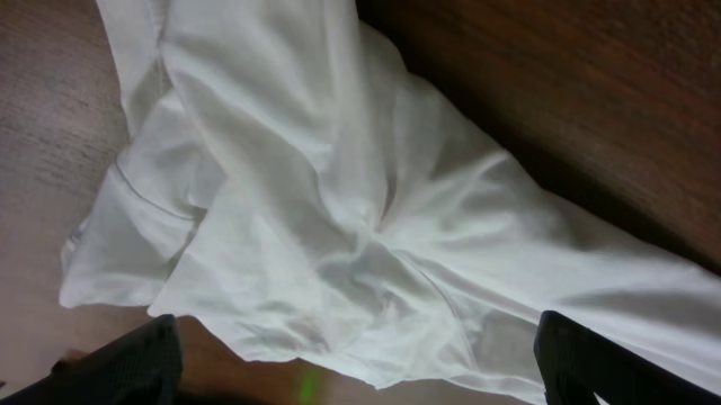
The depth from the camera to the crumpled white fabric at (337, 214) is 0.159 m.
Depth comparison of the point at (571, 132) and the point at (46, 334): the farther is the point at (46, 334).
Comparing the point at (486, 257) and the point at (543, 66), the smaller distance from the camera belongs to the point at (543, 66).
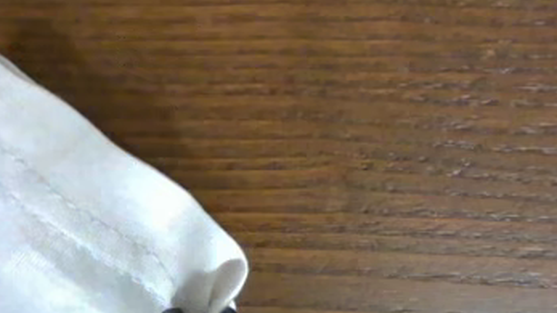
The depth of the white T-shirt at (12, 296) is 0.102 m.
